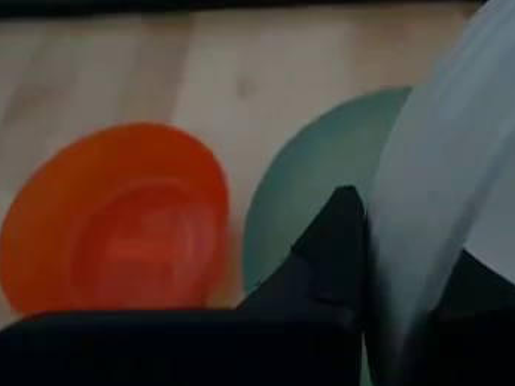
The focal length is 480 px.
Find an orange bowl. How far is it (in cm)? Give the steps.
Location: (110, 242)
Edge pixels: (4, 221), (226, 213)
Size in pixels = √((226 - 4)² + (221 - 213)²) = 222 px
Real size ≈ 12.1 cm
Depth = focal length × real size / size in pixels = 480 × 12.1 / 222 = 26.2 cm
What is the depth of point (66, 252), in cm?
27.8
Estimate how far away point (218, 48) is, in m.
0.386
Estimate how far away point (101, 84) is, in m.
0.372
